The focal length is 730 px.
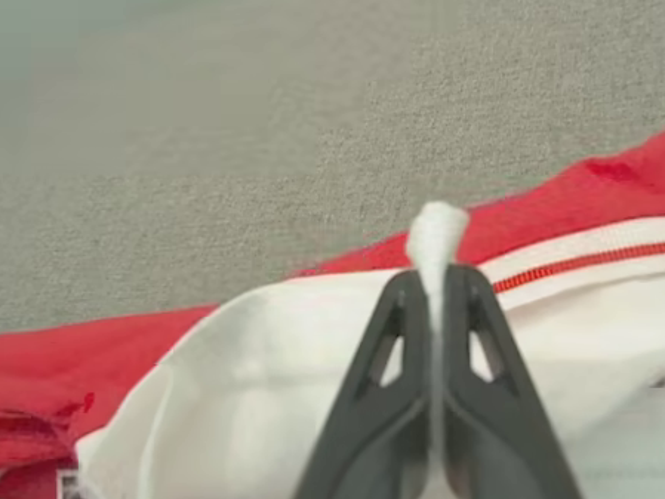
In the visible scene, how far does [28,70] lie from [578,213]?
456mm

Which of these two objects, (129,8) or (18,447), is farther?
(129,8)

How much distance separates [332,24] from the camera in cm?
35.6

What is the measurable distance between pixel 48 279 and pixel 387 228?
15.0 centimetres

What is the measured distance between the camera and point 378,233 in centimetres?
23.2

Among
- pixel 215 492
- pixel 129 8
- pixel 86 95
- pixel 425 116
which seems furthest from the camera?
pixel 129 8

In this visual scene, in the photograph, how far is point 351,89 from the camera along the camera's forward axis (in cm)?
30.1

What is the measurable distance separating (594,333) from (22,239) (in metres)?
0.272

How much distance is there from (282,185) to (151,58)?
0.645 ft

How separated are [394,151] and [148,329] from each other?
0.335 ft

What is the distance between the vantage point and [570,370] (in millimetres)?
139

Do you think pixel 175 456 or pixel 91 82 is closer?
pixel 175 456

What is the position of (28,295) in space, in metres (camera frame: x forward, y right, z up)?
(0.303, -0.119, -0.018)

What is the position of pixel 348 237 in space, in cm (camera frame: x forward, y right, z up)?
(23.7, 0.6, 0.4)

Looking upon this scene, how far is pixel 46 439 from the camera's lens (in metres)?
0.212

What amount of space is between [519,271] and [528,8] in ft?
0.571

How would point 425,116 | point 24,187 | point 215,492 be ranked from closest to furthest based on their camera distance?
point 215,492 → point 425,116 → point 24,187

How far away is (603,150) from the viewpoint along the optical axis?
0.698 feet

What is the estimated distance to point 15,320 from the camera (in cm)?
29.5

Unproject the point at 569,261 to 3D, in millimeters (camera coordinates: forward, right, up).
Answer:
(149, 50, -3)

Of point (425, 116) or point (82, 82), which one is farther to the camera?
point (82, 82)

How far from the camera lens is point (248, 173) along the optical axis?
11.37 inches

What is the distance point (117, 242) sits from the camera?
29.9 cm
